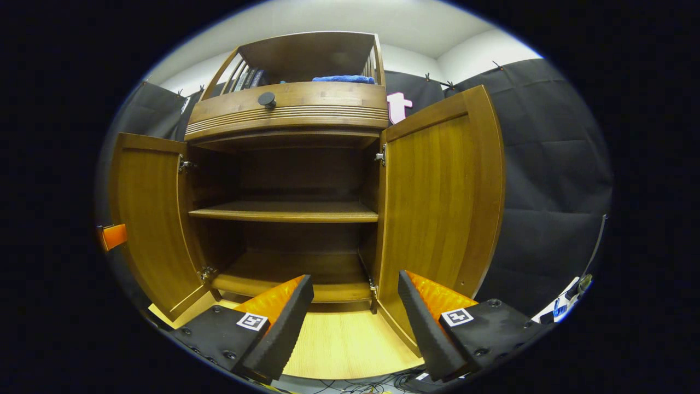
Q1. Tell me if the point at (x=480, y=101) is nearer to the camera than 27 cm. True or false?
A1. true

Q2. Which has the larger distance to the camera, the point at (x=267, y=238) or the point at (x=338, y=207)?
A2. Looking at the point at (x=267, y=238) and the point at (x=338, y=207), the one further back is the point at (x=267, y=238).

Q3. What's the z-distance of the point at (x=289, y=182) from the camera?
A3. The point at (x=289, y=182) sits 69.3 cm from the camera.

Q4. Depth of the point at (x=396, y=243) minus depth of the point at (x=455, y=225)?
A4. The depth of the point at (x=396, y=243) exceeds that of the point at (x=455, y=225) by 16.0 cm.

Q5. Need depth of the point at (x=388, y=225) from the camera.
A5. The camera sees the point at (x=388, y=225) at a depth of 38.2 cm.

Q6. dist the point at (x=289, y=182) to the point at (x=388, y=225)?
A6. The point at (x=289, y=182) and the point at (x=388, y=225) sit about 48.8 cm from each other.

